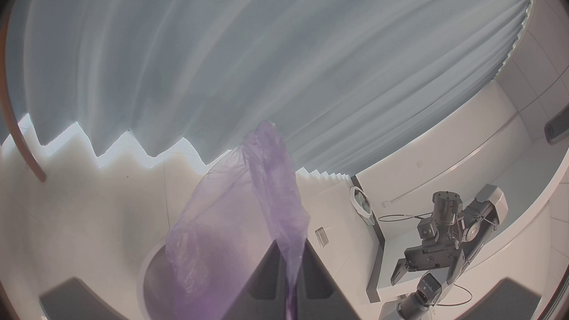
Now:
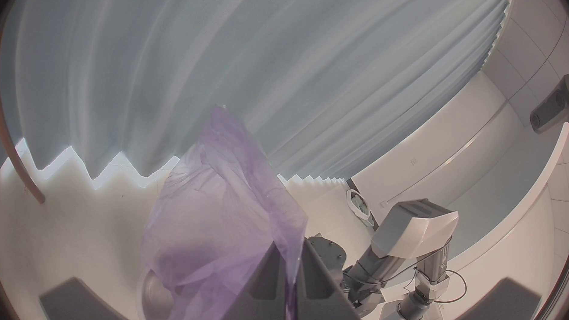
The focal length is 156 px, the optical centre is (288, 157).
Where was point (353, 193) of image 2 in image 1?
[357, 190]
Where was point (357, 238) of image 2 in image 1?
[357, 236]
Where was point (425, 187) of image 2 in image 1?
[428, 190]
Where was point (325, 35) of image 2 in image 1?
[350, 25]
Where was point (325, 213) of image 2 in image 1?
[329, 207]
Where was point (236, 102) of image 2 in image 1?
[253, 86]
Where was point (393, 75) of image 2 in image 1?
[410, 74]
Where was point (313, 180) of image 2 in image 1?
[319, 175]
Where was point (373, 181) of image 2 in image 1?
[377, 180]
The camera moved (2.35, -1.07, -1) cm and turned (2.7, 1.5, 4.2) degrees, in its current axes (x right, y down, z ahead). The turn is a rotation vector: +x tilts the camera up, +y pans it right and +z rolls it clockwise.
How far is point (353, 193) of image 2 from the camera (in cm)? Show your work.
Match in image 1: (357, 190)
Lens distortion: small
Corrected for the turn = (357, 190) rotated by (-2.7, -1.5, -4.2) degrees = (355, 192)
Parallax in x = 355 − 353 = 2 px, too small to triangulate
Estimated depth ≈ 187.1 cm
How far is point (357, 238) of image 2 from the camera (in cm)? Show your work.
Match in image 1: (357, 236)
Lens distortion: too large to triangulate
Estimated depth ≈ 130.0 cm
